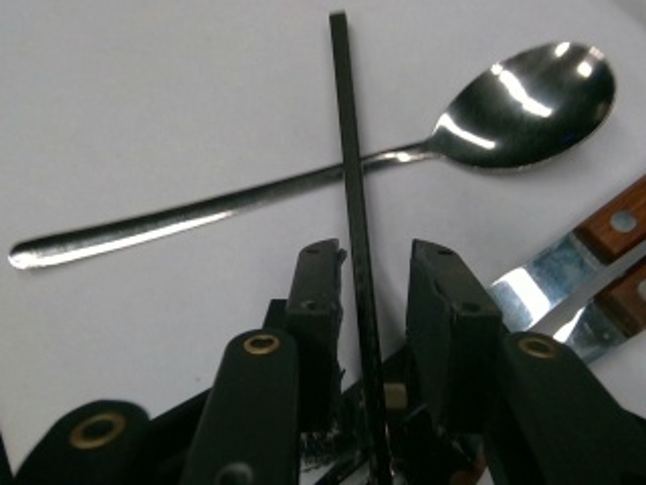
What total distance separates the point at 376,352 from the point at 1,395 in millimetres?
104

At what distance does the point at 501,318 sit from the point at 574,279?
0.062 meters

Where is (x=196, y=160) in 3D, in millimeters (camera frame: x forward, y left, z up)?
(145, 41, 27)

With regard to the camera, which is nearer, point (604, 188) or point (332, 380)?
point (332, 380)

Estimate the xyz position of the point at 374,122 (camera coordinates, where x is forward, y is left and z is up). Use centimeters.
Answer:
(14.4, -1.7, 4.0)

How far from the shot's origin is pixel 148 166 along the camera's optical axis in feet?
0.477

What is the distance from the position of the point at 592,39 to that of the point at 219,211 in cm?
13.9

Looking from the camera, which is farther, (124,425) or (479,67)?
(479,67)

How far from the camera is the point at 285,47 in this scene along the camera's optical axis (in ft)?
0.523

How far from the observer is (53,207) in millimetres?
143

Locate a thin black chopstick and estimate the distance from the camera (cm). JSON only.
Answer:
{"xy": [352, 190], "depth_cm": 13.4}

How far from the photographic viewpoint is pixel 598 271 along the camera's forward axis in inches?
4.55

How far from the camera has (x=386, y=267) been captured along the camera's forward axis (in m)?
0.125

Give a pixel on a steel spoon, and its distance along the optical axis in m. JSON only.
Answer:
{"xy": [328, 176], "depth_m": 0.137}

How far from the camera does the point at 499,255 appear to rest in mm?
124

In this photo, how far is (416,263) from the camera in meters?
0.088

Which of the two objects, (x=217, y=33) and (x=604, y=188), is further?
(x=217, y=33)

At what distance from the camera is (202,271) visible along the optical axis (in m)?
0.130
